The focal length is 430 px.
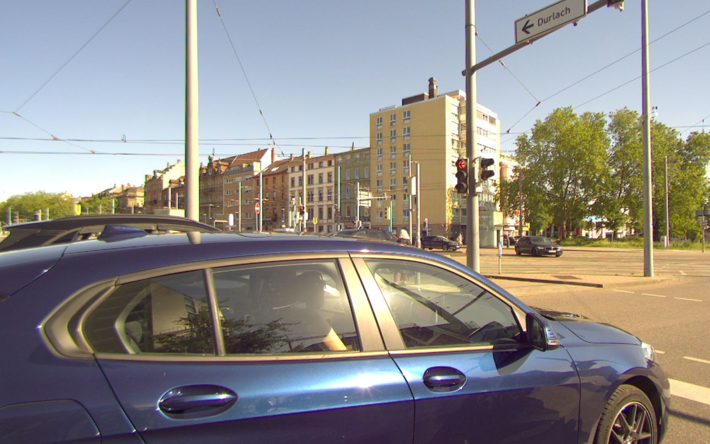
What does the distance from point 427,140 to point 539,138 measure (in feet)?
55.3

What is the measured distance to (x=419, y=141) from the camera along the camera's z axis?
2796 inches

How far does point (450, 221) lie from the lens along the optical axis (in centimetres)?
6961

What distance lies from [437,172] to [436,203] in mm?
4869

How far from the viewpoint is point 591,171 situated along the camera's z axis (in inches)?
2390

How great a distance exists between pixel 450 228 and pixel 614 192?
79.2ft

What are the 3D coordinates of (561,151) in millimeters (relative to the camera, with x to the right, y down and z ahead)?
(29305, -9498, 60937)

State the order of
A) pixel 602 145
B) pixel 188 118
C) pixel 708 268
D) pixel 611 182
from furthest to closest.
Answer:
pixel 611 182
pixel 602 145
pixel 708 268
pixel 188 118

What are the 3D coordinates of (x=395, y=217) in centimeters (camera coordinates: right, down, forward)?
(706, -62, 7397)

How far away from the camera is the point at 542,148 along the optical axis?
66.6 m

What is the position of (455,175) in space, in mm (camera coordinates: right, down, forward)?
(2434, -1060, 10366)

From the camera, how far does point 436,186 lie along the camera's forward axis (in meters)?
68.7

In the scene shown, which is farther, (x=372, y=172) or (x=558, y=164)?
(x=372, y=172)

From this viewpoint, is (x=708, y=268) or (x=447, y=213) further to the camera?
(x=447, y=213)

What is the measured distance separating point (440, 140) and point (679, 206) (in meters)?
35.5

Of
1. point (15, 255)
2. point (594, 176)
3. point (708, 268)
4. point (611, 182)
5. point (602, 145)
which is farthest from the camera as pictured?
point (611, 182)

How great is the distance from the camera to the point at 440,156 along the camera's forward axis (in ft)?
224

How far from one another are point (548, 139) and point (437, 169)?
18418 mm

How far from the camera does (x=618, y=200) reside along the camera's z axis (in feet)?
206

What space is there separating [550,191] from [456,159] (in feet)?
209

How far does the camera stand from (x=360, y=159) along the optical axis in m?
79.8

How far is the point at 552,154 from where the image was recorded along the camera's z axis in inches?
2511
